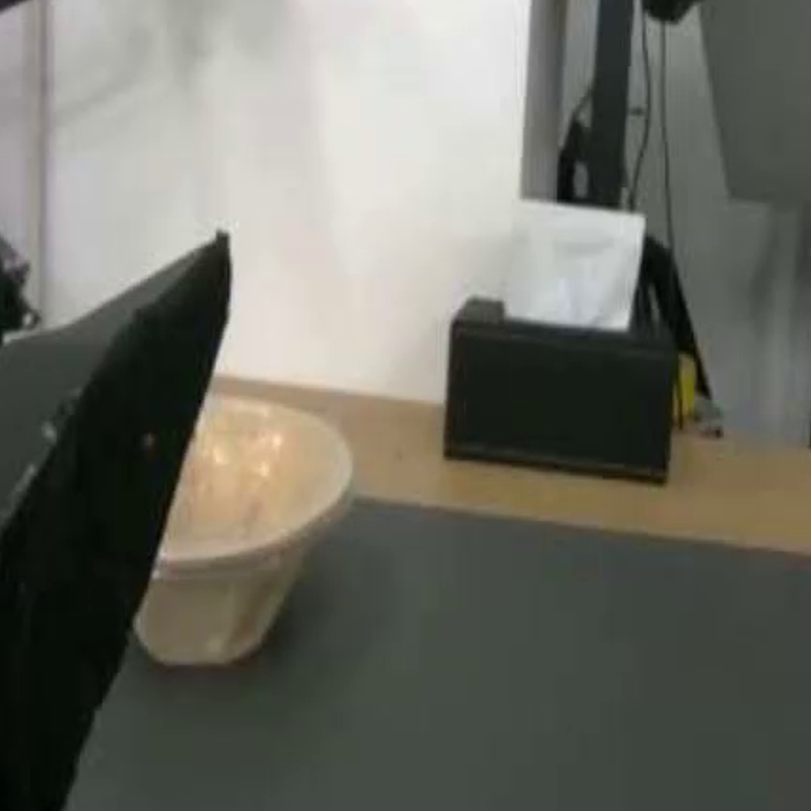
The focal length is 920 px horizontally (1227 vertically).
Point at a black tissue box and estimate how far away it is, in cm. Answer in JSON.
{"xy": [571, 400], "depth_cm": 79.5}
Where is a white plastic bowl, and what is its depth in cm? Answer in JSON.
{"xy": [268, 470], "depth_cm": 59.5}
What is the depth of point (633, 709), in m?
0.474
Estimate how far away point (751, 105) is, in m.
2.081
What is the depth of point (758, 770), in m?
0.436
